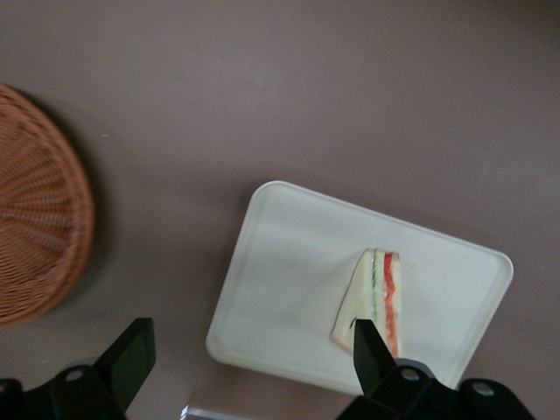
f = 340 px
The segment joining the basket @ <35, 219> and the surface at <76, 331> has a length of 16.1 cm.
The basket @ <35, 219> sits 40.7 cm from the camera.
The distance between the lens and the surface at <76, 331> is 45.7 cm.
The estimated depth of the surface at <174, 344> from the camera is 47.2 cm.
